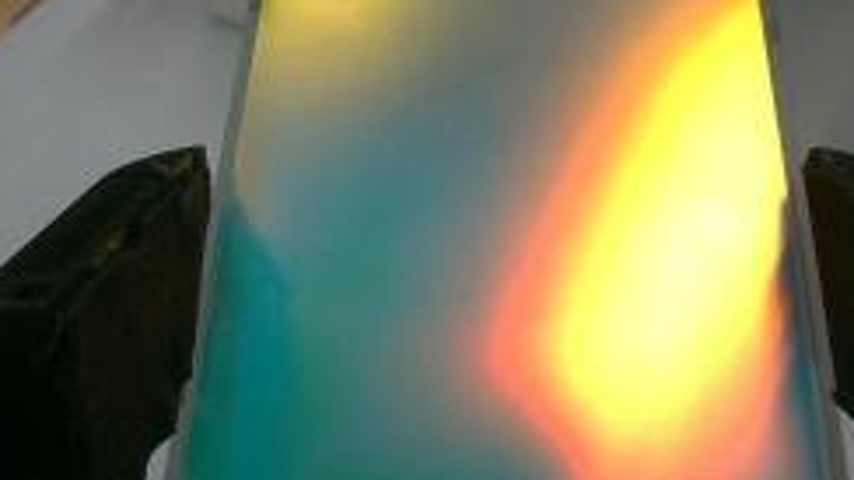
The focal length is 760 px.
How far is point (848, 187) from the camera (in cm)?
8.1
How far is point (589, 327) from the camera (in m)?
0.078
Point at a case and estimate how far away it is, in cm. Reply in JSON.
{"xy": [512, 183], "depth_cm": 8.5}
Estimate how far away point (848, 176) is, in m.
0.083
